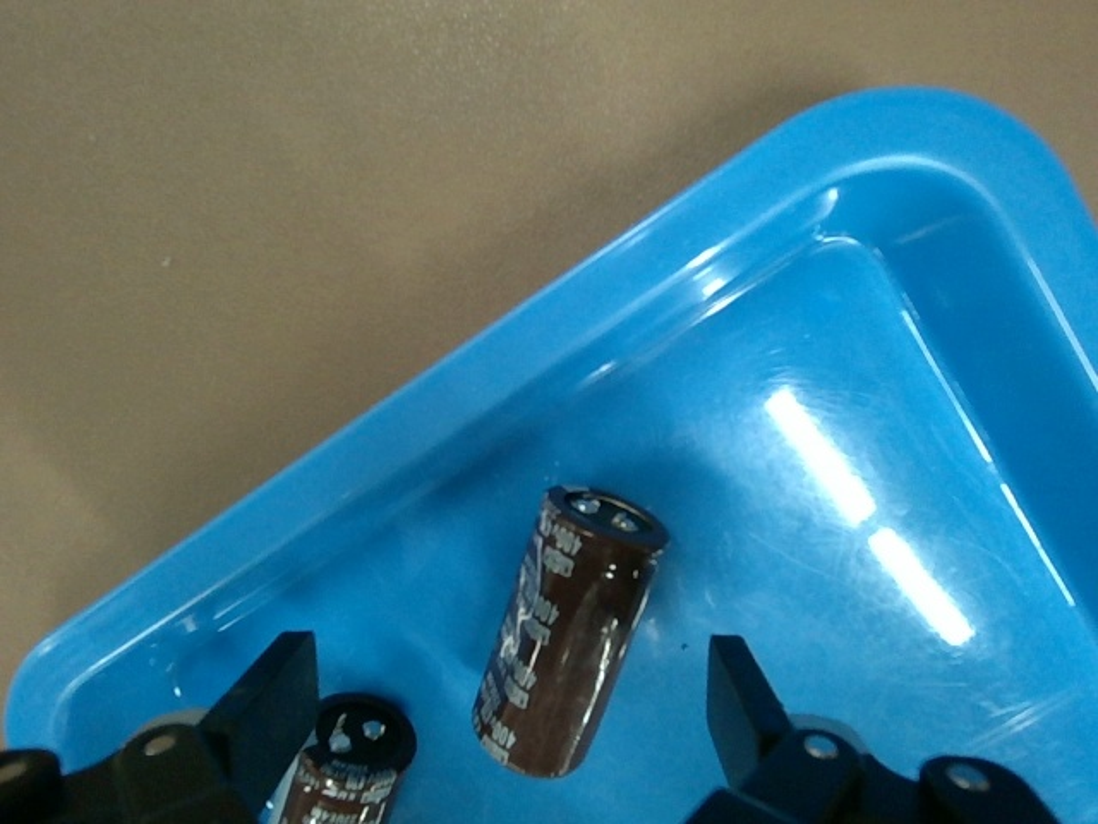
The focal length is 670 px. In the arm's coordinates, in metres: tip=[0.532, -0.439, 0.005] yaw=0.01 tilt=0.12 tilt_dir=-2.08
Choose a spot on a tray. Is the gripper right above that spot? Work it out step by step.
Tray: pixel (515, 369)
Going straight down, the gripper lands at: (512, 670)
Offset right in the image ≈ 0.006 m
Offset up in the image ≈ 0.077 m
Image right, in the arm's axes = (cos(yaw), sin(yaw)) = (cos(0.01), sin(0.01)) = (1.000, 0.010)
Image up, in the arm's axes = (-sin(yaw), cos(yaw)) = (-0.010, 1.000)
Move = offset right · image right + offset up · image up = 0.006 · (1.000, 0.010) + 0.077 · (-0.010, 1.000) = (0.005, 0.077) m
Target = tip + move = (0.532, -0.439) + (0.005, 0.077) = (0.537, -0.362) m
Distance to move = √(0.005² + 0.077²) = 0.077 m
Lined up (within 0.02 m)? 0.077 ≥ 0.02, so no
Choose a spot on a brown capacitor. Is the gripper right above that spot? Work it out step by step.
Brown capacitor: pixel (570, 632)
Going straight down, the gripper lands at: (512, 670)
Offset right in the image ≈ 0.015 m
Offset up in the image ≈ 0.022 m
Image right, in the arm's axes = (cos(yaw), sin(yaw)) = (cos(0.01), sin(0.01)) = (1.000, 0.010)
Image up, in the arm's axes = (-sin(yaw), cos(yaw)) = (-0.010, 1.000)
Move = offset right · image right + offset up · image up = 0.015 · (1.000, 0.010) + 0.022 · (-0.010, 1.000) = (0.015, 0.022) m
Target = tip + move = (0.532, -0.439) + (0.015, 0.022) = (0.547, -0.417) m
Distance to move = √(0.015² + 0.022²) = 0.027 m
Lined up (within 0.02 m)? 0.027 ≥ 0.02, so no
